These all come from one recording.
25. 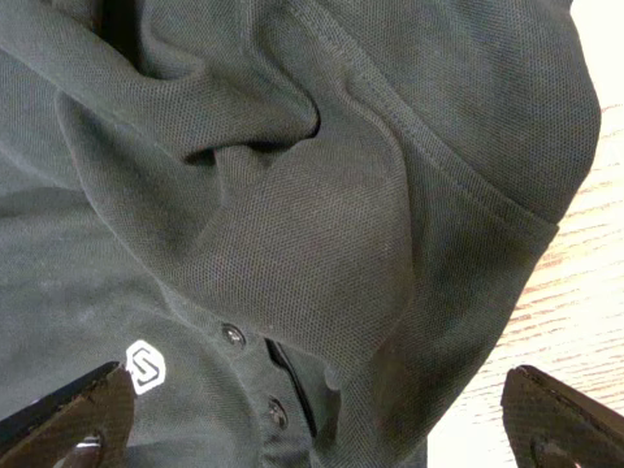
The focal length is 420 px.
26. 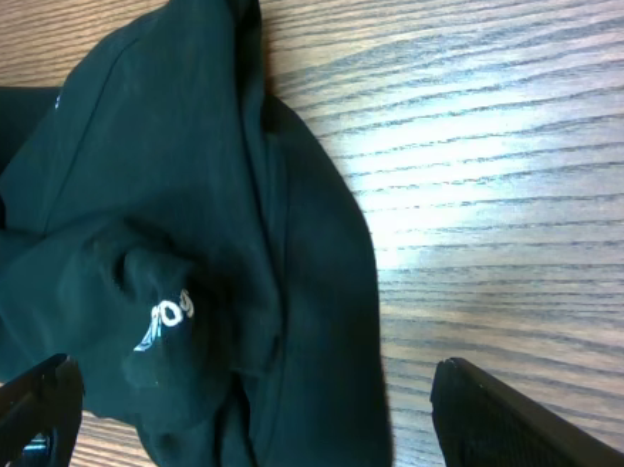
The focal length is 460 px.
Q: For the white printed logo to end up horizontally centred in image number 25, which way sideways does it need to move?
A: right
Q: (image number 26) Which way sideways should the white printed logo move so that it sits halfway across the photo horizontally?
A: right
